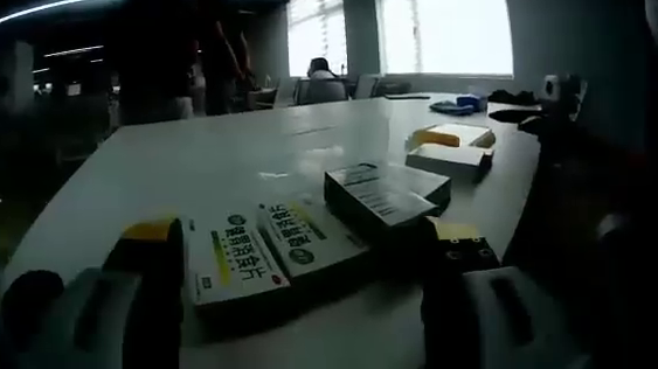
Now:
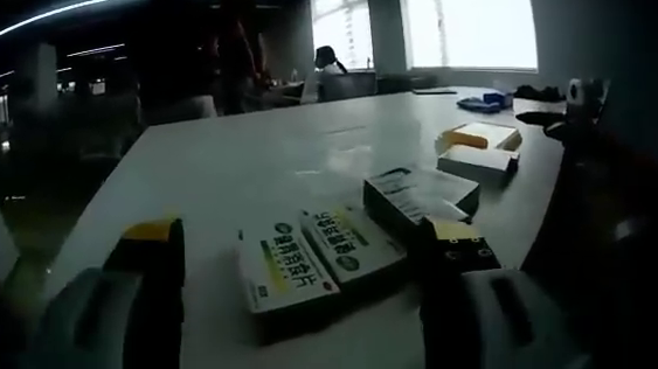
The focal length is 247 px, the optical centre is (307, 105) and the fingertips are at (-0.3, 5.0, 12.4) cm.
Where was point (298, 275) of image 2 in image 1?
[247, 267]
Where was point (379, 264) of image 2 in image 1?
[336, 258]
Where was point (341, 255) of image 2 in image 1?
[295, 247]
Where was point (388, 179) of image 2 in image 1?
[351, 172]
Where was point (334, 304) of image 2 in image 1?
[286, 299]
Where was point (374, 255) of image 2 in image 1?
[331, 248]
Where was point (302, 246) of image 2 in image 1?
[254, 239]
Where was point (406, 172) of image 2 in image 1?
[371, 167]
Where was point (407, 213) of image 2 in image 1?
[368, 204]
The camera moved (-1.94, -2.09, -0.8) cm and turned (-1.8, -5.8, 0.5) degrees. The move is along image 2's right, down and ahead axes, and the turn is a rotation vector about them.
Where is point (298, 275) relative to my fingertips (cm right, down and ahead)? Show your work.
In image 1: (247, 267)
Lens distortion: too large to triangulate
Estimated depth ≈ 15.4 cm
Right of the camera ≈ -0.7 cm
Down from the camera ≈ 12.8 cm
From the fingertips = (right, down, depth) - fingertips = (-0.7, 12.8, 15.4) - (-0.3, 5.0, 12.4) = (-0.4, 7.8, 3.0) cm
Is that point where the fingertips would close? no
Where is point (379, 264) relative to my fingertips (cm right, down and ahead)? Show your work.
In image 1: (336, 258)
Lens distortion: too large to triangulate
Estimated depth ≈ 15.7 cm
Right of the camera ≈ 5.6 cm
Down from the camera ≈ 12.3 cm
From the fingertips = (right, down, depth) - fingertips = (5.6, 12.3, 15.7) - (-0.3, 5.0, 12.4) = (5.9, 7.3, 3.3) cm
Is that point where the fingertips would close? no
